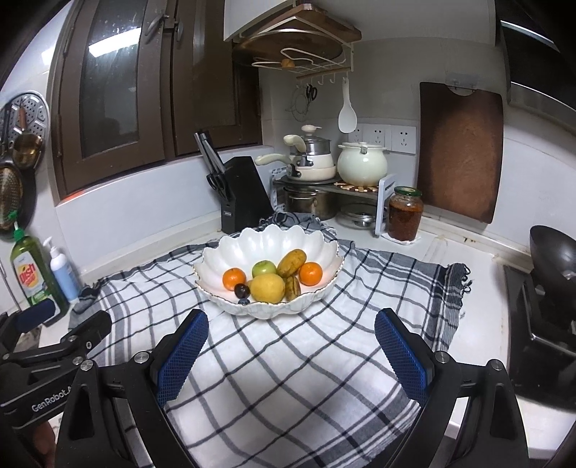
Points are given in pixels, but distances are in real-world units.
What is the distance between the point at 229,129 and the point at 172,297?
61.3 centimetres

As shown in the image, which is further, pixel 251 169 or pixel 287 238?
pixel 251 169

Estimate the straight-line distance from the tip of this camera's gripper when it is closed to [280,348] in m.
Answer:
0.214

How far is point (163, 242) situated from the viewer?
1.937 feet

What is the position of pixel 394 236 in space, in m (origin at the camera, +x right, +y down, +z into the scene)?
(0.300, -0.033, 0.599)

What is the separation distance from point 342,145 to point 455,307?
21.23 inches

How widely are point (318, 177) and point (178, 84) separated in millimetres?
574

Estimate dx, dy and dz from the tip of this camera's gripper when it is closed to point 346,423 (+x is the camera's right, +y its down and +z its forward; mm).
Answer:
(65, 176, 72)

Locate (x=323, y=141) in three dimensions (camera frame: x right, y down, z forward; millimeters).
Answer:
(104, -348, 664)

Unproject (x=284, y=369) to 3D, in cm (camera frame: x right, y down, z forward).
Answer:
(-1.0, 16.8, 27.4)

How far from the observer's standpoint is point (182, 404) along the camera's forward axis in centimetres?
21.4

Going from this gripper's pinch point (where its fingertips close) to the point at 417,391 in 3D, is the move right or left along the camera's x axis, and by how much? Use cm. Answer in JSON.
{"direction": "right", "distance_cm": 4.6}

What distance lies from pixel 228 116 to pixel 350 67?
460 mm

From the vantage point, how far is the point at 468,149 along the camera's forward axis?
43.6 centimetres

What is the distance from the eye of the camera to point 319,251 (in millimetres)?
486

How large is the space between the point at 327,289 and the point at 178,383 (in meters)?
0.296

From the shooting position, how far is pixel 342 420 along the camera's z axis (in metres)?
0.205

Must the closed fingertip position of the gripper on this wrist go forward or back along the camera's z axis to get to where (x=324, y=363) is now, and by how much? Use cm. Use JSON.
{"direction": "forward", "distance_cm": 15.2}

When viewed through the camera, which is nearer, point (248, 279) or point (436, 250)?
point (248, 279)

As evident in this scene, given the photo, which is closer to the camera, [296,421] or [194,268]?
[296,421]

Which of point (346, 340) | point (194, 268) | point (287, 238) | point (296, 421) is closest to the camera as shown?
point (296, 421)

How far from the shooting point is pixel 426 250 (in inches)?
21.34

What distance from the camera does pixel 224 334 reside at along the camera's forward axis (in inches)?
13.12

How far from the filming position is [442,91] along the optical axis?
0.410m

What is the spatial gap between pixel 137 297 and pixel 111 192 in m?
0.298

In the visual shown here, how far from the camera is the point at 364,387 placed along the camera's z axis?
0.241 metres

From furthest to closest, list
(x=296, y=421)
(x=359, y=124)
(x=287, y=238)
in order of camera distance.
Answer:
(x=359, y=124) > (x=287, y=238) > (x=296, y=421)
